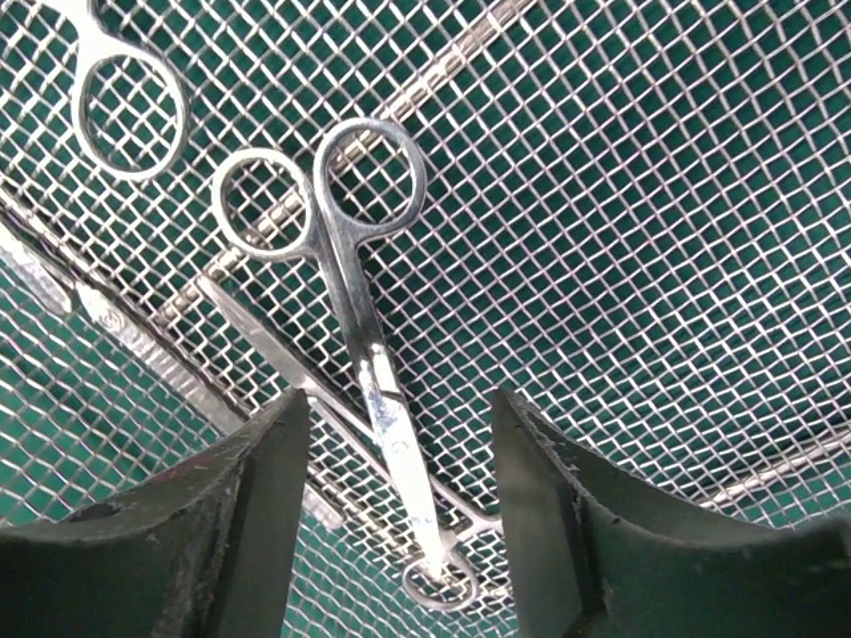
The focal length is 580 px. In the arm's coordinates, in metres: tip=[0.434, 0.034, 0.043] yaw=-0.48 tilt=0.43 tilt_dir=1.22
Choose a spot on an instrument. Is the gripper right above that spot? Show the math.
Instrument: at (99, 47)
Going straight down, the gripper lands at: (404, 367)
Gap right in the image ≈ -0.069 m
Gap up in the image ≈ 0.083 m
Image right, in the arm's axes = (cos(yaw), sin(yaw)) = (cos(-0.48), sin(-0.48)) = (0.887, -0.462)
Image up, in the arm's axes = (-sin(yaw), cos(yaw)) = (0.462, 0.887)
Move = gap right × image right + gap up × image up = -0.069 × (0.887, -0.462) + 0.083 × (0.462, 0.887) = (-0.023, 0.105) m
Target = tip + move = (0.434, 0.034) + (-0.023, 0.105) = (0.411, 0.139) m
Length of the move = √((-0.023)² + 0.105²) = 0.107 m
Lined up (within 0.02 m)? 0.107 ≥ 0.02, so no
